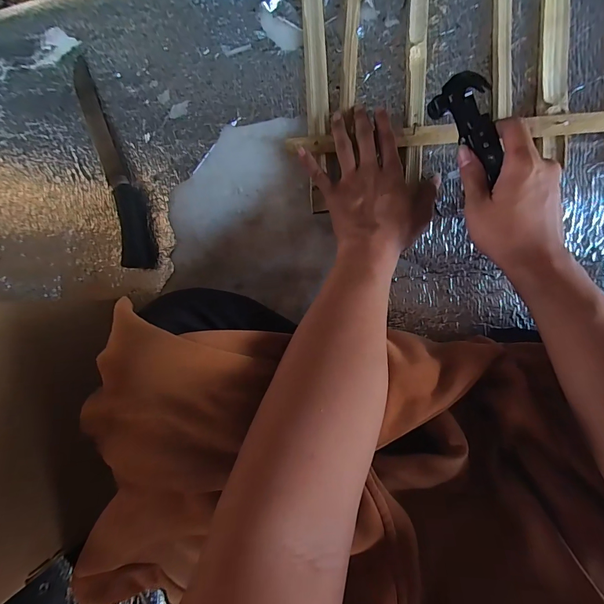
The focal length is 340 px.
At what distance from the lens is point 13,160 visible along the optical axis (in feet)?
1.54

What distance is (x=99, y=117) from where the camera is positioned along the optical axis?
1.459ft

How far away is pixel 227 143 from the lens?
1.334ft

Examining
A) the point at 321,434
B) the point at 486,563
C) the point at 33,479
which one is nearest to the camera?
the point at 321,434

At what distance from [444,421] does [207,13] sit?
0.53m

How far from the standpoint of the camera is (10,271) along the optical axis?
47.3 cm

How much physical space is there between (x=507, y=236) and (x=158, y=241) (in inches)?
15.06

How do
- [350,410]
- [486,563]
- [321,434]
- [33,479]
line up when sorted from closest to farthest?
[321,434]
[350,410]
[486,563]
[33,479]

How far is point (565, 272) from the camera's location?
0.849ft

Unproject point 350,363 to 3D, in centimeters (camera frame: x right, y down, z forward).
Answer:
(3.4, 4.2, 23.2)

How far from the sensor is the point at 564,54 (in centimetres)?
35.7

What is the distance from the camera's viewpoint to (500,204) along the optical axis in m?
0.28

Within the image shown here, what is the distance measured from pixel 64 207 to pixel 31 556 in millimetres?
398

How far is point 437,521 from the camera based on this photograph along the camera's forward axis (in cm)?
27.0

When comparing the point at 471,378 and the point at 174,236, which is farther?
the point at 174,236

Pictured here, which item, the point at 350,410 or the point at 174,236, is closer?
the point at 350,410

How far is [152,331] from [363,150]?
0.28 meters

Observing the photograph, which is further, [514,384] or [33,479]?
[33,479]

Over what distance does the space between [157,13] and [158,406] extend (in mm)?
492

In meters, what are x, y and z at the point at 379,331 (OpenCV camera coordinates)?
(0.061, 0.023, 0.267)

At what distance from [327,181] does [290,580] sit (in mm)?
338

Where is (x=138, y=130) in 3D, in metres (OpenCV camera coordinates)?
(-0.211, -0.221, 0.435)

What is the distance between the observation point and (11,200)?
47.3cm
